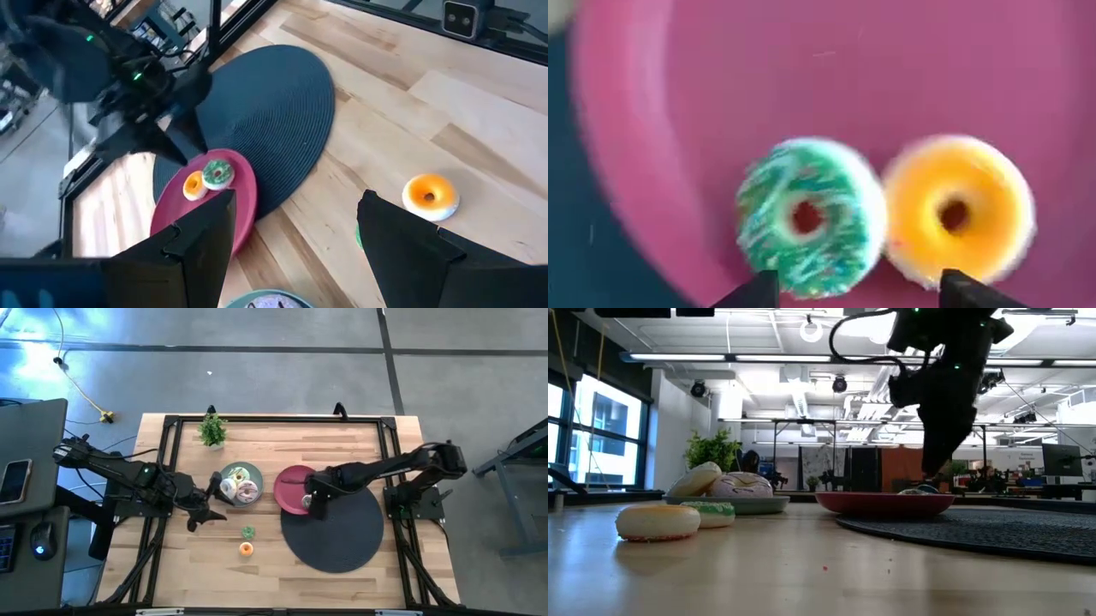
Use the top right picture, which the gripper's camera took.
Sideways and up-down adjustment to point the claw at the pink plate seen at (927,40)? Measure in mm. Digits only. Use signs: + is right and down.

(27, -55)

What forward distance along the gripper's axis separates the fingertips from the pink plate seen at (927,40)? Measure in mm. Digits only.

74

